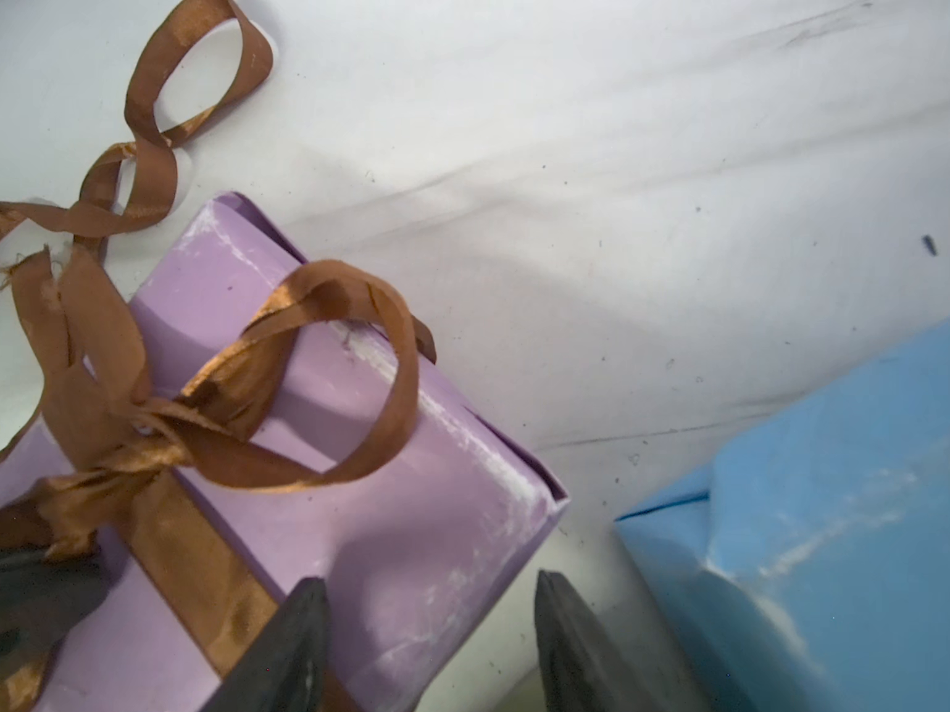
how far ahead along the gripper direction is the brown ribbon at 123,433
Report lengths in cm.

3.1

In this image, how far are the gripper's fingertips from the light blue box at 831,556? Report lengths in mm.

78

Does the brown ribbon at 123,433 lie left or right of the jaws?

left

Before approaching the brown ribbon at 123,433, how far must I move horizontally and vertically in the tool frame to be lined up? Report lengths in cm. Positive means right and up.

[-8.4, 2.1]

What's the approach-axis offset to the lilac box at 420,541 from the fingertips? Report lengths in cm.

0.5

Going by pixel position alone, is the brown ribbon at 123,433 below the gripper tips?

no

